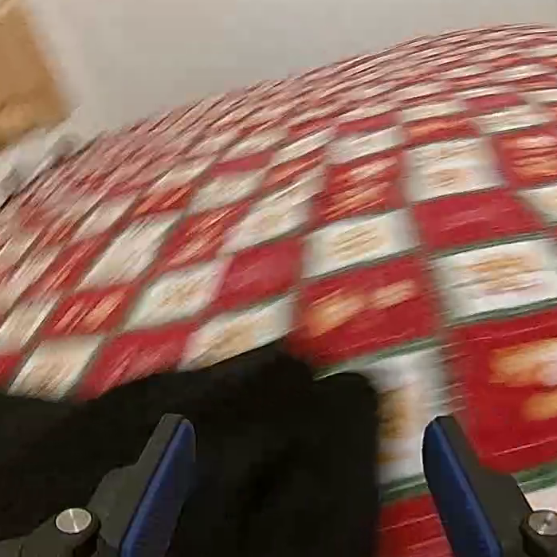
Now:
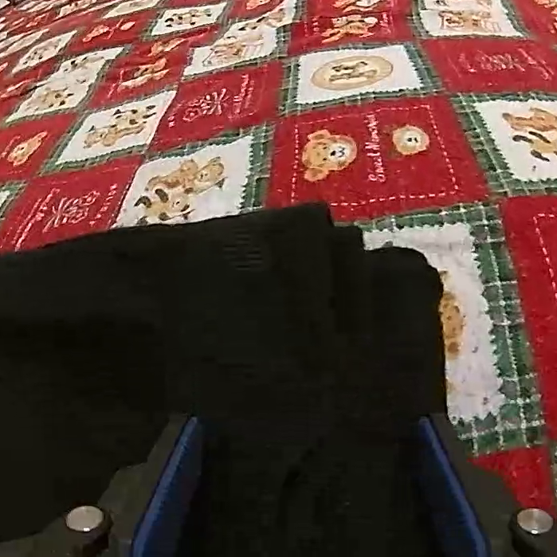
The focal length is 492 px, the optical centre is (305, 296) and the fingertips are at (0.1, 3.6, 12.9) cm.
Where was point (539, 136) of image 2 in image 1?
[488, 277]
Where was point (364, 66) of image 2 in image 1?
[362, 236]
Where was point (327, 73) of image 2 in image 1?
[335, 244]
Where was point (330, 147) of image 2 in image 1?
[334, 309]
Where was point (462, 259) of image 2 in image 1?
[414, 377]
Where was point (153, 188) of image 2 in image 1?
[210, 344]
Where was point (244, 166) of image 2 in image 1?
[272, 326]
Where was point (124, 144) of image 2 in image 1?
[186, 309]
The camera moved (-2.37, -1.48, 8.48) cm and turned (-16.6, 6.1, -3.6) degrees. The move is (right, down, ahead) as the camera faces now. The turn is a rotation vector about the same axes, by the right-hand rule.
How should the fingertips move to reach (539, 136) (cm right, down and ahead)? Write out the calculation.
Same point in image 1: (488, 277)
Lens distortion: too large to triangulate
Depth ≈ 20.0 cm
Right of the camera ≈ 10.8 cm
Down from the camera ≈ -7.4 cm
From the fingertips = (right, down, depth) - fingertips = (10.8, -7.4, 20.0) - (0.1, 3.6, 12.9) = (10.7, -11.0, 7.1) cm
Between the fingers? no
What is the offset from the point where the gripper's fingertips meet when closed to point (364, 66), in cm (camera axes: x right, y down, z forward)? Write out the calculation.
Same point in image 1: (362, 236)
Lens distortion: too large to triangulate
Depth ≈ 28.8 cm
Right of the camera ≈ 3.8 cm
Down from the camera ≈ -14.7 cm
From the fingertips = (right, down, depth) - fingertips = (3.8, -14.7, 28.8) - (0.1, 3.6, 12.9) = (3.7, -18.3, 15.9) cm
Between the fingers? no
